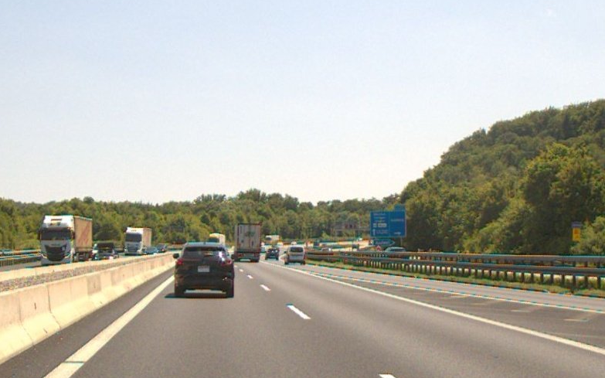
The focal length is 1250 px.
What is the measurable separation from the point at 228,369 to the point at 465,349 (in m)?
4.69

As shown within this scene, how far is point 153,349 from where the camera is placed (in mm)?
18086

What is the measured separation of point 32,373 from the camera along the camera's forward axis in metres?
14.4

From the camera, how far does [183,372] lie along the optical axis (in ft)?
47.8

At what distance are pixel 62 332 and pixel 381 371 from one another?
25.9ft

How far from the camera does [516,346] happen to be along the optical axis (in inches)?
765

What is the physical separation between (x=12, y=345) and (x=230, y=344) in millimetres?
3768

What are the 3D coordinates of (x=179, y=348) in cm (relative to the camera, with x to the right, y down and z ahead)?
(-179, 222, 1806)

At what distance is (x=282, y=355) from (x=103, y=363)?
8.80ft

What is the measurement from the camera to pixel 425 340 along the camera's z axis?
20.4 meters

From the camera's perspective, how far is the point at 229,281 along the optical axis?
35.6 meters

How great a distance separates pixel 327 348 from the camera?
18285 millimetres

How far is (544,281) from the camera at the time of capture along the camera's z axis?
52779 millimetres

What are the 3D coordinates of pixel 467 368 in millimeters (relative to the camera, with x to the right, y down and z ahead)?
(2103, 2182, 15986)

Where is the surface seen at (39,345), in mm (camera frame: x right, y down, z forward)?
(-3880, 2198, 18106)

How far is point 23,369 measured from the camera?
14864 millimetres

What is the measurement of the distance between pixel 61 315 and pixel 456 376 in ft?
33.9
